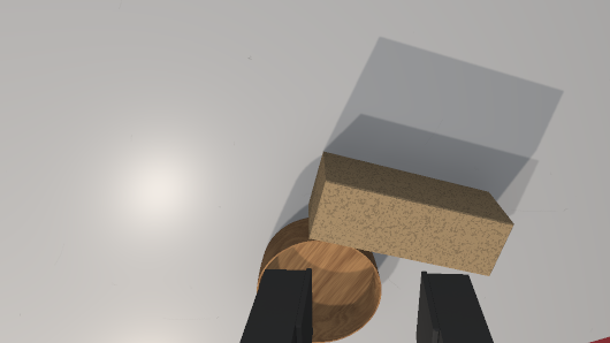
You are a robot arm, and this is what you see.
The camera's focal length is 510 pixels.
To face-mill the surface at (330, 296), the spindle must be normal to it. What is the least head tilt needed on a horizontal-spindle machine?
approximately 90°
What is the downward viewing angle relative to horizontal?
approximately 68°
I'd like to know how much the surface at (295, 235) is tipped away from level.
approximately 89°
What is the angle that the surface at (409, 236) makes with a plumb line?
approximately 90°
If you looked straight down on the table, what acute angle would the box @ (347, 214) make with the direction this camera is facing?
approximately 76°
